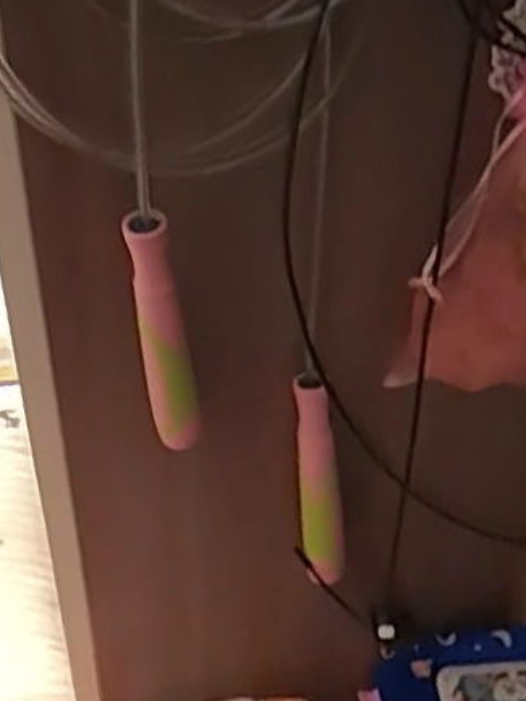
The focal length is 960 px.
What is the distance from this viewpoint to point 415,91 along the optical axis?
0.427 metres

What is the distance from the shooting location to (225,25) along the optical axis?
0.417m

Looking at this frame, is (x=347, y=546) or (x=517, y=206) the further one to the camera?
(x=347, y=546)

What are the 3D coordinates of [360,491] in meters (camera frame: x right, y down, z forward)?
(0.057, 0.083, 0.570)

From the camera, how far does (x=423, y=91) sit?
428 mm

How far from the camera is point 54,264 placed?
0.468 m

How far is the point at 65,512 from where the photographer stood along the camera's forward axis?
23.99 inches

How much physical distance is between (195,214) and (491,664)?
408 mm

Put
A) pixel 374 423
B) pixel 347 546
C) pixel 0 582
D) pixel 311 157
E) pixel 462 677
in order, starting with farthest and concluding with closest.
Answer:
pixel 0 582 → pixel 462 677 → pixel 347 546 → pixel 374 423 → pixel 311 157

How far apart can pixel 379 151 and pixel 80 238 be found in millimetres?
144

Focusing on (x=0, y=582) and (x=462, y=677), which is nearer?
(x=462, y=677)

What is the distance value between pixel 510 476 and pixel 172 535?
21.6 centimetres

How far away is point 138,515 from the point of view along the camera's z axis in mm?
608

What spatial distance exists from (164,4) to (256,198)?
0.092m

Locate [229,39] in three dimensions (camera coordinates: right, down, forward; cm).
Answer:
(-1.5, -13.3, 42.0)

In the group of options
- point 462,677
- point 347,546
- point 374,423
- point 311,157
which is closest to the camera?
point 311,157

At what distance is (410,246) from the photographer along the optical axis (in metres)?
0.481

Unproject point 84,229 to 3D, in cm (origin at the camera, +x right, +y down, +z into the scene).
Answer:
(-8.4, -5.7, 44.8)

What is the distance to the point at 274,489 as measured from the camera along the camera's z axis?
1.984 feet

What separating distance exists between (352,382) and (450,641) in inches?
10.10

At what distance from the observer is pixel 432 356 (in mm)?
484

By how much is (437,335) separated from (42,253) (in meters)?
0.197
